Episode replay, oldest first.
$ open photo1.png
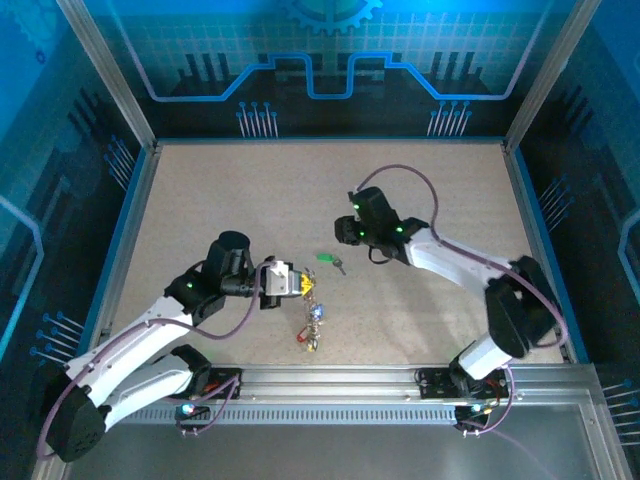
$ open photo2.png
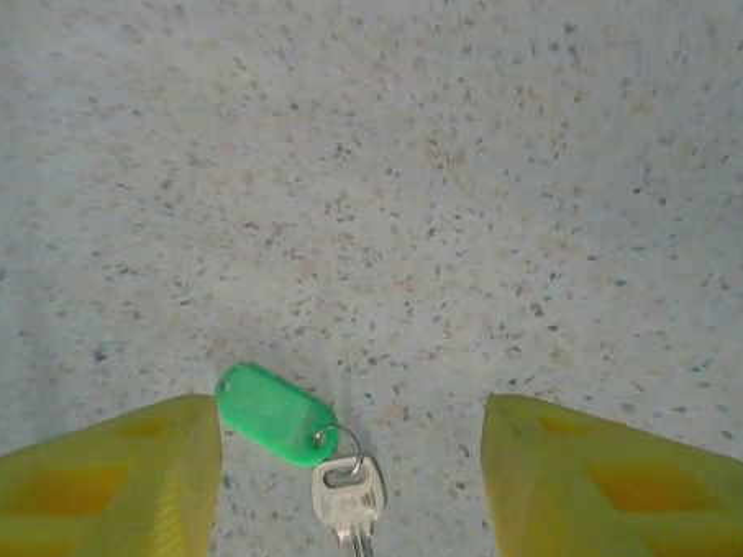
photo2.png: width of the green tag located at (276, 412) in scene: 0.9 inches
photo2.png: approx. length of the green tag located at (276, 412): 1.9 inches
